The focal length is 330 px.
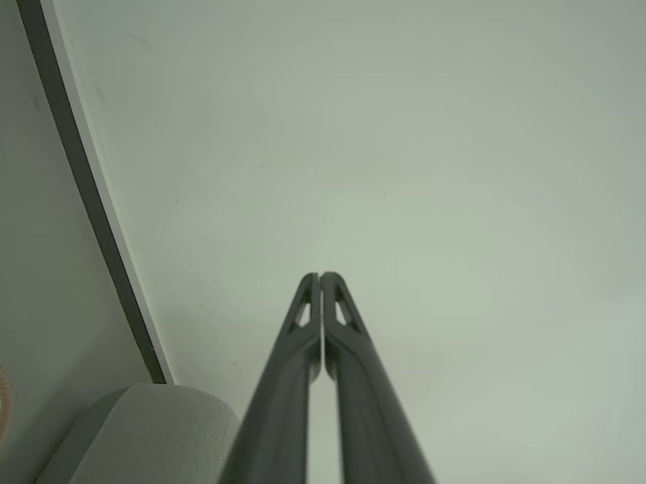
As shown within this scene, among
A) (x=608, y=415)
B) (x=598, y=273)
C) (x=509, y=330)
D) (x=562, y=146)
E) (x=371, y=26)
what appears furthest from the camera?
(x=608, y=415)

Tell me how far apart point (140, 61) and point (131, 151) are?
15.9 centimetres

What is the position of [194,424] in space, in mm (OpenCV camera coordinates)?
(-238, 341, 583)

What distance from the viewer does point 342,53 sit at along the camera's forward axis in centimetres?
53.1

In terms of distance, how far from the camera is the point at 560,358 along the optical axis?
2.737 ft

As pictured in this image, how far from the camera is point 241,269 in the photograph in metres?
0.735

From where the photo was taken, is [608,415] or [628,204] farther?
[608,415]

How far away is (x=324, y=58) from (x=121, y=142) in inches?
15.68

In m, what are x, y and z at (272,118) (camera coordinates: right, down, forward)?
(-0.087, -0.216, 0.579)

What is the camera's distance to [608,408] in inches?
36.59

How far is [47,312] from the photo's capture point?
56.7 centimetres

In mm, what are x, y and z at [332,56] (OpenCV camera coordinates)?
(16, -297, 534)

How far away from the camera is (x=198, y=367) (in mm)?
898

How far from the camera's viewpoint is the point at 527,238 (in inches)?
26.73

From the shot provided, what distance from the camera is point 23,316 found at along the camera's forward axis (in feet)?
1.700

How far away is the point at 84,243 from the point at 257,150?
1.375ft

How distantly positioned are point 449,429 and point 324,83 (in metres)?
1.037

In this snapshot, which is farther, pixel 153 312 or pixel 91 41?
pixel 153 312

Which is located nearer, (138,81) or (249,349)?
(138,81)

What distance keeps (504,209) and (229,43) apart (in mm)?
579

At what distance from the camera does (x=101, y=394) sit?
70.4 cm

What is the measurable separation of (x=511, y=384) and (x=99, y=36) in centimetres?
120.4

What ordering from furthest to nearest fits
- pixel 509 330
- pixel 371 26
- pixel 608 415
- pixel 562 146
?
pixel 608 415 → pixel 509 330 → pixel 562 146 → pixel 371 26
